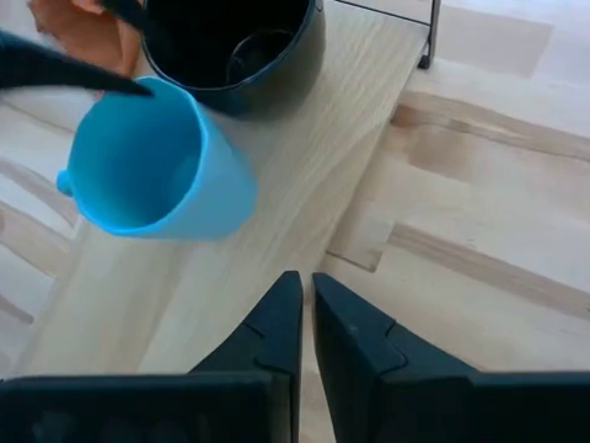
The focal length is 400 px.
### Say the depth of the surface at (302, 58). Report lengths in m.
0.223 m.

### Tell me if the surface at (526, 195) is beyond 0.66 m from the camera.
Nope.

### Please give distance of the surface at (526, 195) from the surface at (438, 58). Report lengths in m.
0.125 m.

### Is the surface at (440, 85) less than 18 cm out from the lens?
Nope.

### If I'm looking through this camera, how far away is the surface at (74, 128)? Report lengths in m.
0.411 m.

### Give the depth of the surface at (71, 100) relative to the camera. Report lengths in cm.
41.8 cm.

